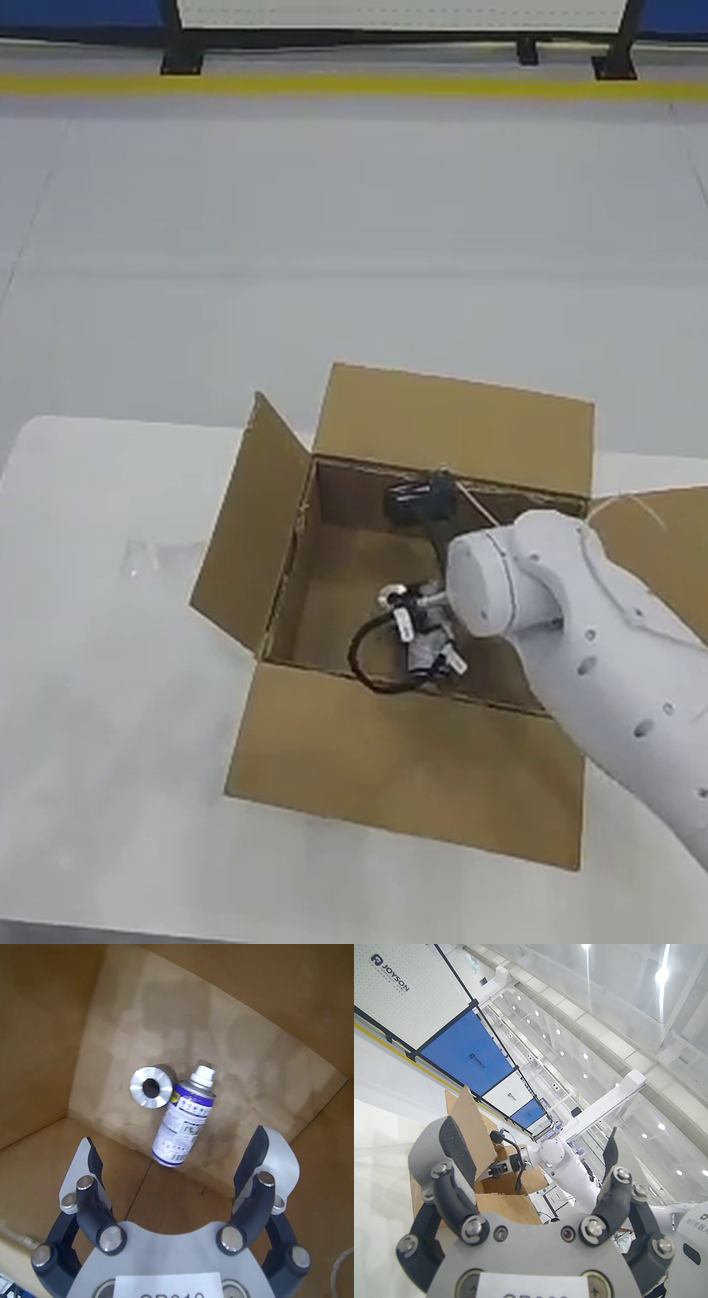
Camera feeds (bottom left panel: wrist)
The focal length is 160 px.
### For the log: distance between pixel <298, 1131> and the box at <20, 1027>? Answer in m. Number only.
0.315

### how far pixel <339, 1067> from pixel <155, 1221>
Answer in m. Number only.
0.268

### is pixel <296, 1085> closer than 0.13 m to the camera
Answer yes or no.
No.

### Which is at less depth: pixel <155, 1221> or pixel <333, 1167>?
pixel <333, 1167>

